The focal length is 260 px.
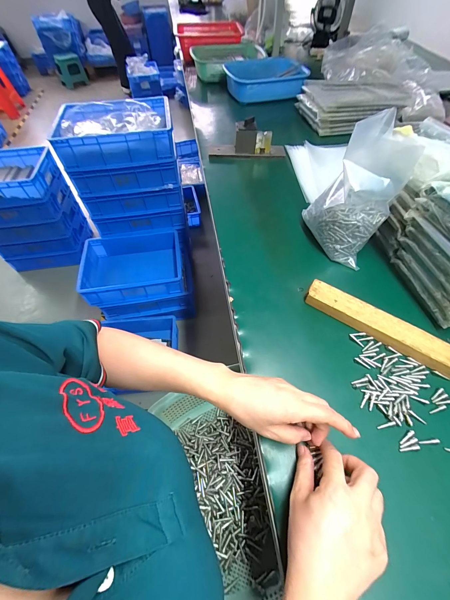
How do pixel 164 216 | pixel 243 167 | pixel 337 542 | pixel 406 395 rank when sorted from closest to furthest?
pixel 337 542 < pixel 406 395 < pixel 243 167 < pixel 164 216

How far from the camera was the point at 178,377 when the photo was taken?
306 mm

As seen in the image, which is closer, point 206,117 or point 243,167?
point 243,167

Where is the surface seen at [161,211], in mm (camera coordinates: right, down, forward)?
(-273, -380, 1119)

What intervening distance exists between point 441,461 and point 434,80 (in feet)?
3.84

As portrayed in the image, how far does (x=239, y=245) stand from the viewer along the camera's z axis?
52.1 centimetres

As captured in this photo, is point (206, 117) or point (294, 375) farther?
point (206, 117)

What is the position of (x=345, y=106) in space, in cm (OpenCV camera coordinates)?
(34.0, -54.7, 73.2)

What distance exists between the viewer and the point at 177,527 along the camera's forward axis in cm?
18.2

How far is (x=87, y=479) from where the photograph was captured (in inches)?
6.51

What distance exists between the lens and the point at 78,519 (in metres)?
0.15

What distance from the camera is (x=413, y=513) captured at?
28.3 centimetres

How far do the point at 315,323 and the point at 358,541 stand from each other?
264mm

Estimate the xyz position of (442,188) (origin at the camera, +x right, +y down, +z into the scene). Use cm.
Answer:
(30.2, -15.4, 35.9)

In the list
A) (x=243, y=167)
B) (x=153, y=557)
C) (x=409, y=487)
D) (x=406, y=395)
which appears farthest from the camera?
(x=243, y=167)

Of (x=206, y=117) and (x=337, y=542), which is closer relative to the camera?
(x=337, y=542)

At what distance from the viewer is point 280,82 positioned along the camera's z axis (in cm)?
89.0

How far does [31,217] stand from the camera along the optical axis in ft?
3.95

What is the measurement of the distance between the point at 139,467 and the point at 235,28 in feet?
4.98

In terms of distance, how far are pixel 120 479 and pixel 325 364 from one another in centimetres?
30.2

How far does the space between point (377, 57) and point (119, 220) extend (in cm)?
115.4

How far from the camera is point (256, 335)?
40.6 cm

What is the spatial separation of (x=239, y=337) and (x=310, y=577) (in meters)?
0.26
